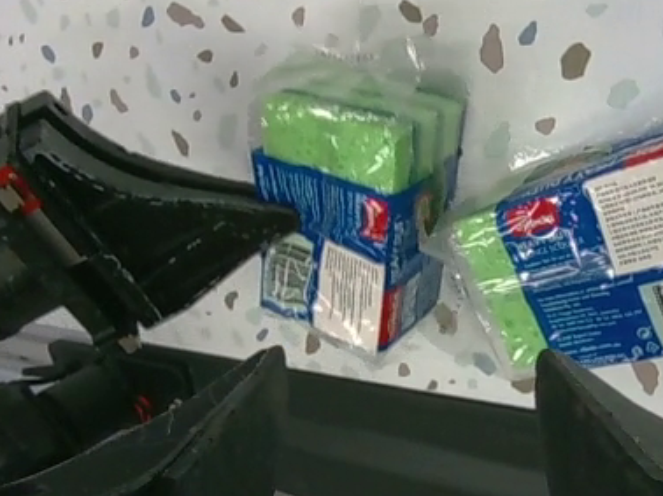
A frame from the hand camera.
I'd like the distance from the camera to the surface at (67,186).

around 28.1cm

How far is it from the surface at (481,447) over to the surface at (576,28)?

around 23.6cm

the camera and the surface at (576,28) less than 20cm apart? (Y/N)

N

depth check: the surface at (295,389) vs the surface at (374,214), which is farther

the surface at (295,389)

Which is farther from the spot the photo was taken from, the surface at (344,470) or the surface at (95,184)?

the surface at (344,470)

